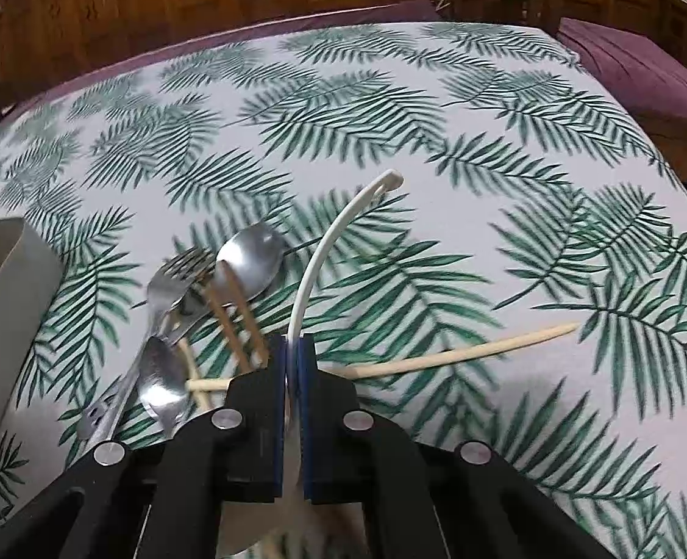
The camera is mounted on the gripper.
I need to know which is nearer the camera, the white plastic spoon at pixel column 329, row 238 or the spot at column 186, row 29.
white plastic spoon at pixel column 329, row 238

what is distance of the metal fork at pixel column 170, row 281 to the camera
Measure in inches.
7.7

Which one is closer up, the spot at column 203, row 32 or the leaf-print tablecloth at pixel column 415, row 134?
leaf-print tablecloth at pixel column 415, row 134

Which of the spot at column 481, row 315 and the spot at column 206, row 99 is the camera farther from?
spot at column 206, row 99

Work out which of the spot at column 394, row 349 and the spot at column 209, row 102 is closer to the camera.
spot at column 394, row 349

